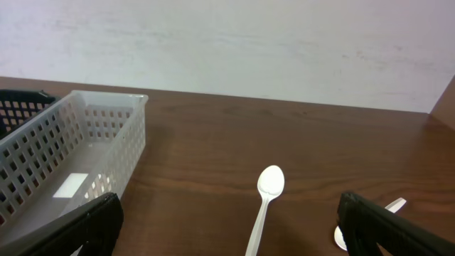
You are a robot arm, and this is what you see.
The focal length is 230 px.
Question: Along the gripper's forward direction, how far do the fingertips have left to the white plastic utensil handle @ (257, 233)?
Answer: About 12.7 centimetres, forward only.

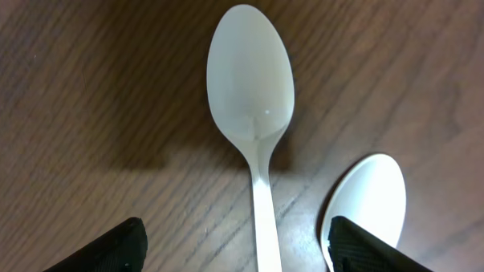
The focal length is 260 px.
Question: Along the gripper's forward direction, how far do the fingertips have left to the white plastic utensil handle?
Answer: About 2.6 centimetres, forward only.

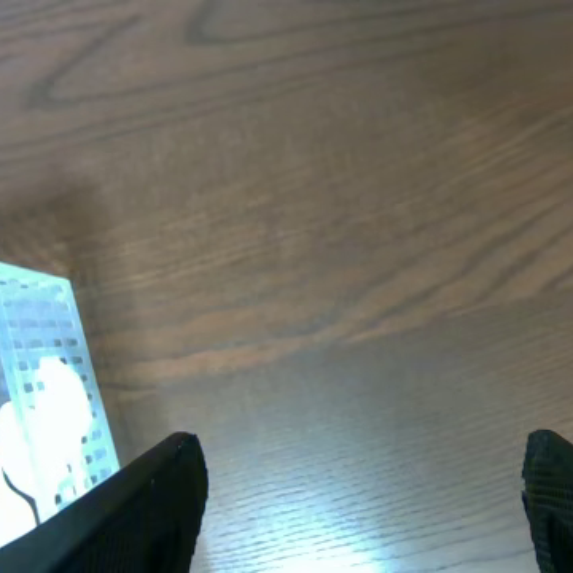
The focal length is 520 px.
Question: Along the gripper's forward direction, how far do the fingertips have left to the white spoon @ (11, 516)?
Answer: About 19.4 centimetres, forward only.

